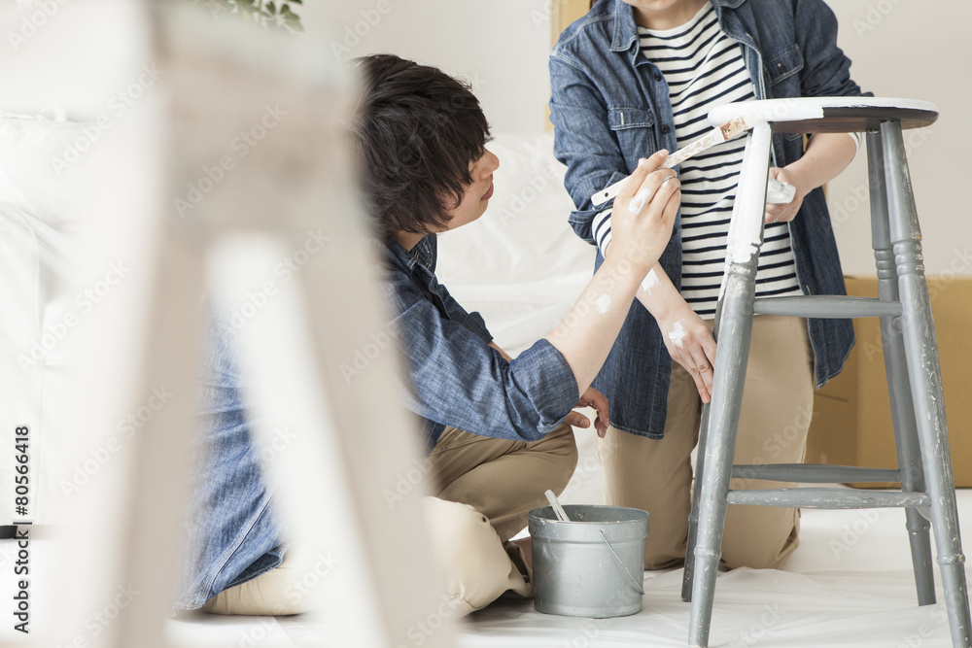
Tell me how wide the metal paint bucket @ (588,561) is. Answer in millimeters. I'd say 174 millimeters.
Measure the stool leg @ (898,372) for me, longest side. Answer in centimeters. It measures roughly 70.5 centimeters.
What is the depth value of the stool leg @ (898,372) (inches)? 76.7 inches from the camera.
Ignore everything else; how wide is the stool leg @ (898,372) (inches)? Best guess: 1.2 inches.
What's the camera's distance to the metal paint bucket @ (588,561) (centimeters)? Roughly 197.9 centimeters from the viewpoint.
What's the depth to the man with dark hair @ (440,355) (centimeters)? That's 172.7 centimeters.
